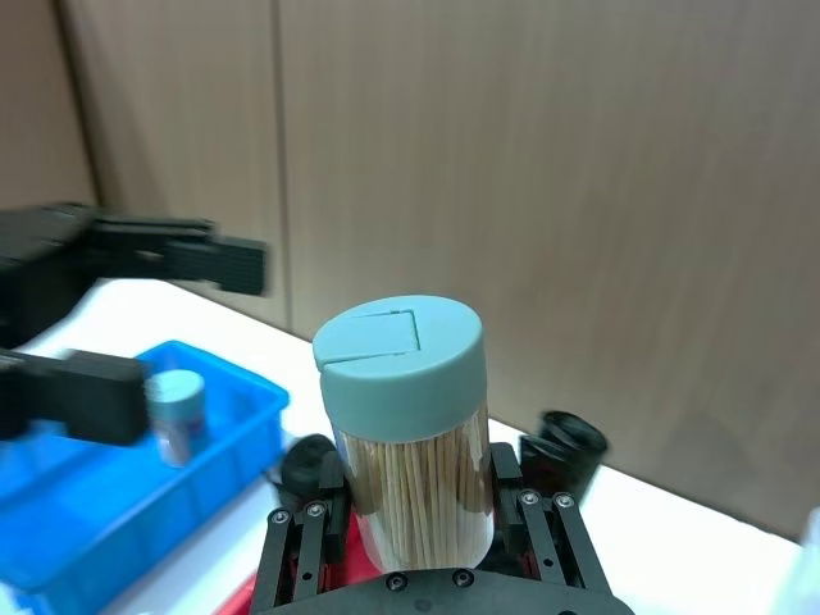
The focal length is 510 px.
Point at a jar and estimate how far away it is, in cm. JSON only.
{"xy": [400, 359], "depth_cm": 11.7}
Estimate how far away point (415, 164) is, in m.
0.516
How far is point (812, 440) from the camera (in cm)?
41.2
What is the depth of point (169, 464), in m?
0.481
